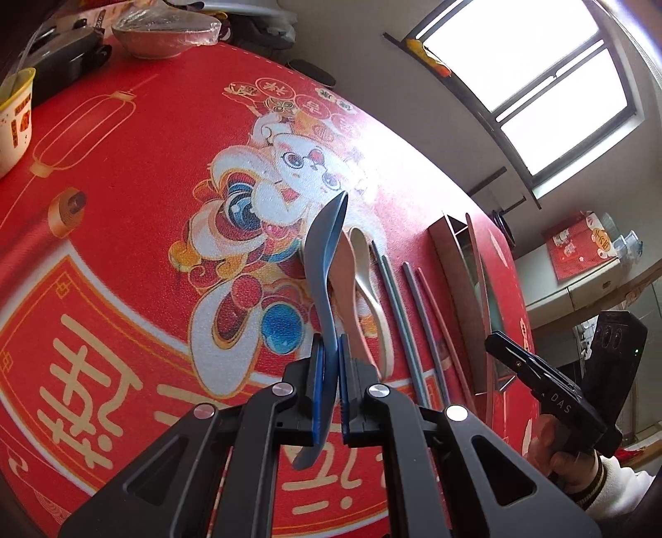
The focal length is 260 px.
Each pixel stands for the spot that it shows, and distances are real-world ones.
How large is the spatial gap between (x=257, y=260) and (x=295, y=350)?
76mm

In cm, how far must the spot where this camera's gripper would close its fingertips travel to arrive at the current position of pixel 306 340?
6.5

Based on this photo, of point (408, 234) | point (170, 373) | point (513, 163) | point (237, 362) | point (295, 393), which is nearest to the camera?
point (295, 393)

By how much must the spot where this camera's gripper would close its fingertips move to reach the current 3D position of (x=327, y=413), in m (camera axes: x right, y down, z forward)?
(0.000, 0.027, -0.028)

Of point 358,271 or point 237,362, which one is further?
point 358,271

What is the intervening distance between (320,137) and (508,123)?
1.515 metres

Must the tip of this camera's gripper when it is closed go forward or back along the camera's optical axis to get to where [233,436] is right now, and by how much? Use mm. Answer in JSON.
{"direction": "back", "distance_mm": 66}

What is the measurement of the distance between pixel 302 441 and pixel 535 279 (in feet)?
6.893

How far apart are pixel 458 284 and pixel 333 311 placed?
0.215 metres

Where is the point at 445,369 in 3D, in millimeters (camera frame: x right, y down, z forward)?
(140, 113, 269)

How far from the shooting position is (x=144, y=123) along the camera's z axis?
178 millimetres

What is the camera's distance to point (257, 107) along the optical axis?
0.929 ft

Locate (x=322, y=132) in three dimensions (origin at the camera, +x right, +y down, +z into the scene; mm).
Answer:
(-9, -214, 338)

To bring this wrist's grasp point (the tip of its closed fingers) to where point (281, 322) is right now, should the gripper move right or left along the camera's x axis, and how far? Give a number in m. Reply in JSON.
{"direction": "left", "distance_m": 0.035}

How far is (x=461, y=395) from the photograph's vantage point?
268mm

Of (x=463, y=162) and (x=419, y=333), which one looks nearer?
(x=419, y=333)

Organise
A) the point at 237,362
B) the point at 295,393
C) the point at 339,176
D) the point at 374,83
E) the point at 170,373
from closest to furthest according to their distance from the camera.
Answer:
the point at 295,393
the point at 170,373
the point at 237,362
the point at 339,176
the point at 374,83

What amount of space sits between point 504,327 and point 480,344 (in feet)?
0.300

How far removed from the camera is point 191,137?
0.205 m

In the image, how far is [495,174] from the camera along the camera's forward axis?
4.078 ft

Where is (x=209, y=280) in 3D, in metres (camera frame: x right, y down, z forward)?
(-0.085, 0.004, 0.168)

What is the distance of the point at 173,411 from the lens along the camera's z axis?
118 mm

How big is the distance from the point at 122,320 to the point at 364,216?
268 mm

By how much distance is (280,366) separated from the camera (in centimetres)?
17.1

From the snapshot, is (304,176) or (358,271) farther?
(304,176)

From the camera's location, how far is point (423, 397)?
22.4cm

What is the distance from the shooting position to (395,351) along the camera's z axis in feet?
0.776
